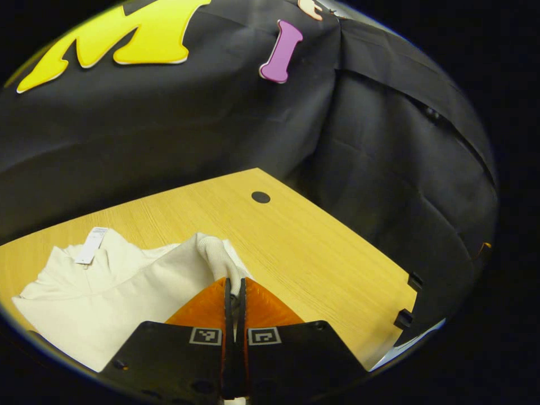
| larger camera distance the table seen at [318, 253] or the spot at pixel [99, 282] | The table seen at [318, 253]. |
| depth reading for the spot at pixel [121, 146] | 263 millimeters. |
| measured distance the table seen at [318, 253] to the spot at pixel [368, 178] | 500 millimeters. |
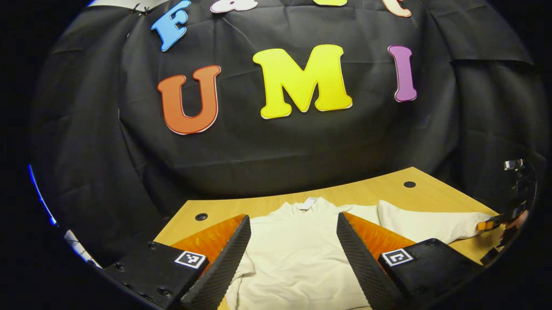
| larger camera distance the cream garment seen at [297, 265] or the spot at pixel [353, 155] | The spot at pixel [353, 155]. |
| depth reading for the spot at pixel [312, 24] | 528 millimeters. |
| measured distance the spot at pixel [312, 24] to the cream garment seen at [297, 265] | 930 millimeters. |
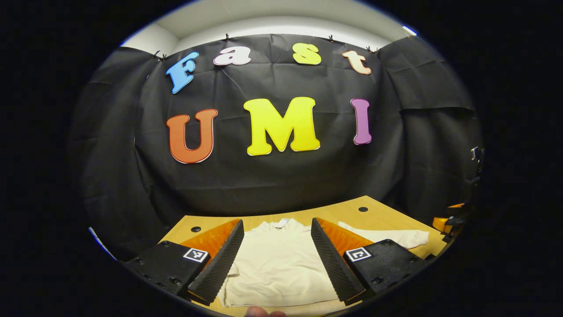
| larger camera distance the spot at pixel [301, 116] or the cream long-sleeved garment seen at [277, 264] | The spot at pixel [301, 116]. |
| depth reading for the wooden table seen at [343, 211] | 638 millimeters. |
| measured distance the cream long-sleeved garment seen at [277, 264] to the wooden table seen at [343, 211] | 474 millimeters. |
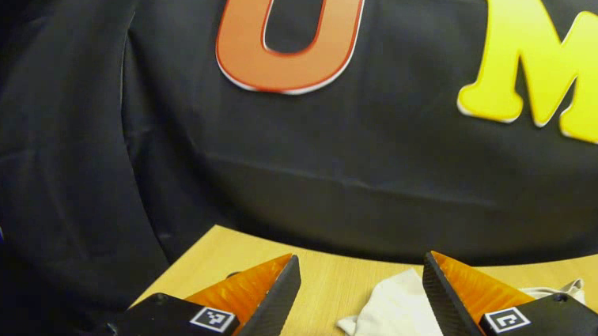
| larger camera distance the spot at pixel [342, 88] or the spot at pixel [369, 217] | The spot at pixel [369, 217]. |
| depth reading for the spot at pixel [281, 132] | 412 millimeters. |
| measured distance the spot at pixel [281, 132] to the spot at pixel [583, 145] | 556 millimeters. |
